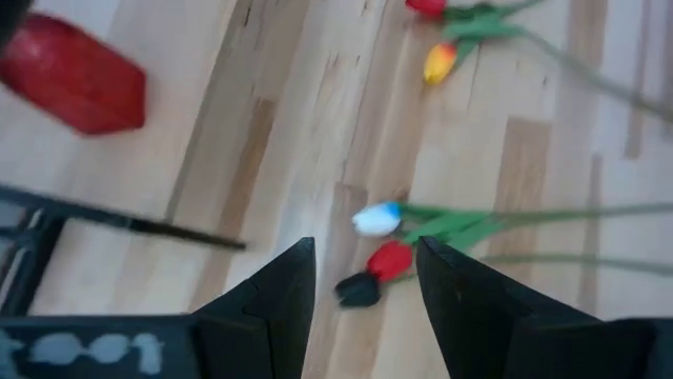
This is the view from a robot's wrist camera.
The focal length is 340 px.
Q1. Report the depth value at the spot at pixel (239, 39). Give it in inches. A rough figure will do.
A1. 18 in

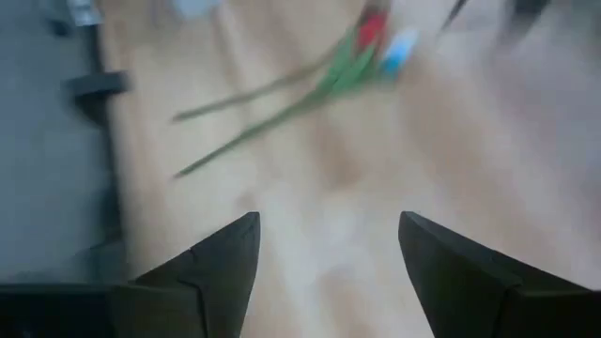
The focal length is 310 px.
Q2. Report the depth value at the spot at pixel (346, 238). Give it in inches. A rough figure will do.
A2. 12 in

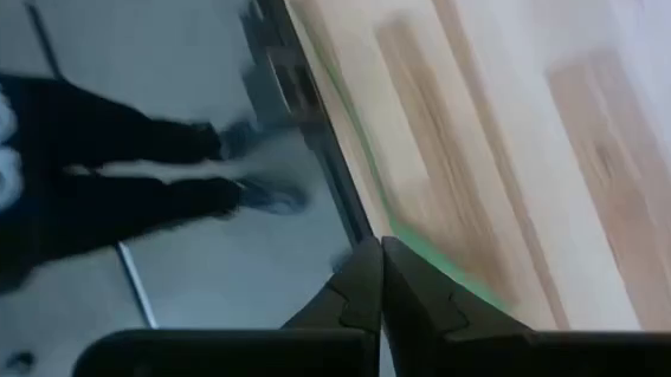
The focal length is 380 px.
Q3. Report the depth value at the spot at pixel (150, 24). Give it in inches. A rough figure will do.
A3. 58 in

